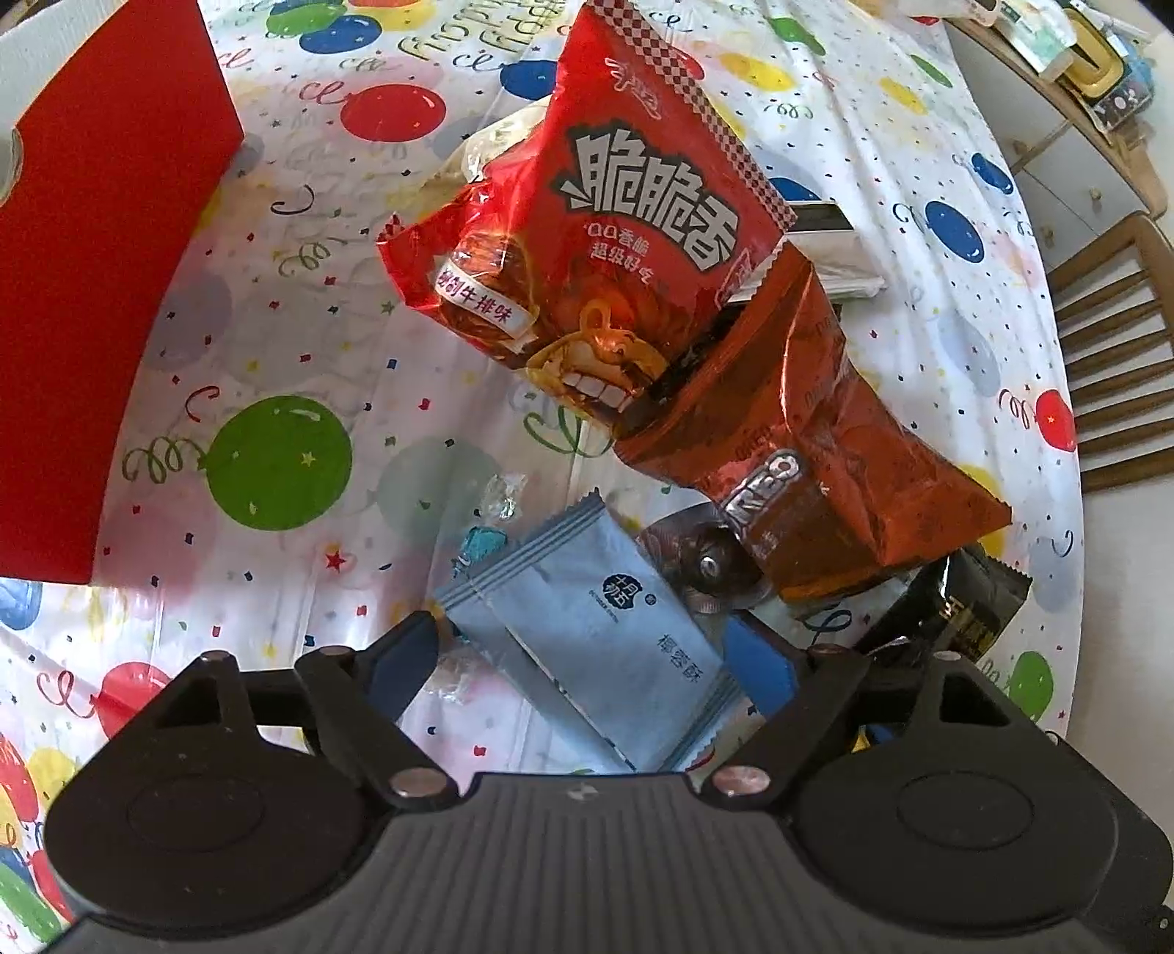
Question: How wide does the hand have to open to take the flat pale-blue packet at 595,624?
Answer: 5.1 centimeters.

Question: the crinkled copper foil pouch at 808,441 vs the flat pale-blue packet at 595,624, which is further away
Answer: The flat pale-blue packet.

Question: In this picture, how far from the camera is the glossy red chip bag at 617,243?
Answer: 13.0 centimeters.

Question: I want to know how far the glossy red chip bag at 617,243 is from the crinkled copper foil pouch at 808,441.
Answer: 6.8 centimeters.

